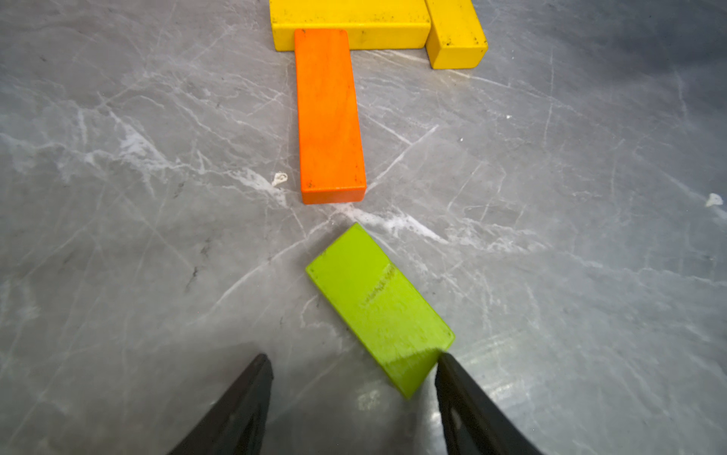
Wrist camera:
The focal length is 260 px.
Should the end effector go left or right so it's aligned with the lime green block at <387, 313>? right
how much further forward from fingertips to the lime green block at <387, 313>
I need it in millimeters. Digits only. 10
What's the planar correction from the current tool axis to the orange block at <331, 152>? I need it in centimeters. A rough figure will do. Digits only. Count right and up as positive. (-1, 6)
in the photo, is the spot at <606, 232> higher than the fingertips yes
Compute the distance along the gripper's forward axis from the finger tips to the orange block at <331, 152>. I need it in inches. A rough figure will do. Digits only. 2
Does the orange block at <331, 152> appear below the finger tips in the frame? no
